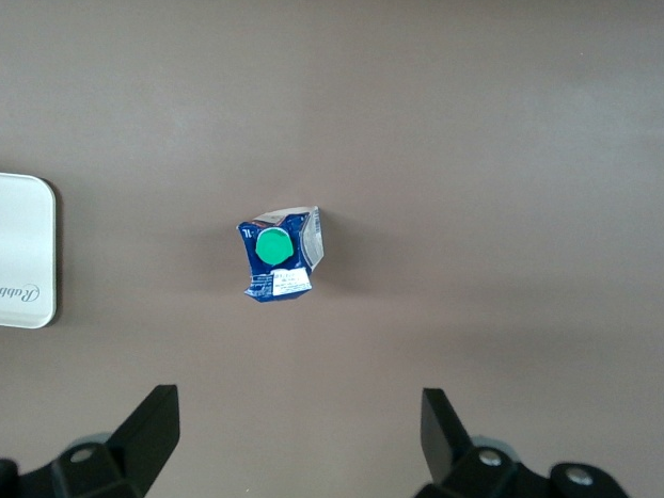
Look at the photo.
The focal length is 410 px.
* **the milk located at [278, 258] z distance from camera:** 0.37 m
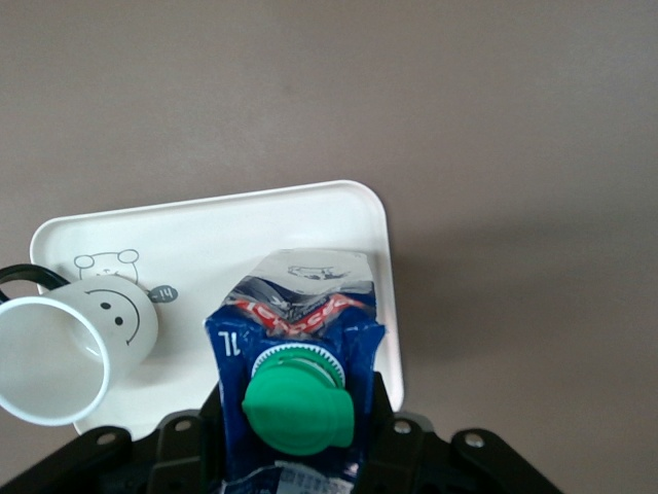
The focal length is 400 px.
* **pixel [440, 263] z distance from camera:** 0.34 m
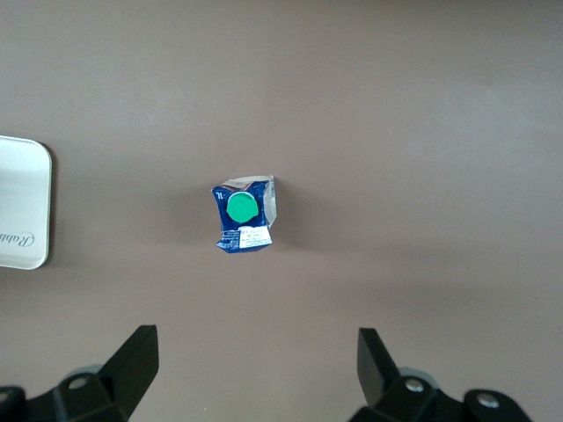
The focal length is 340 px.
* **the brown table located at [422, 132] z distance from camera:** 0.55 m
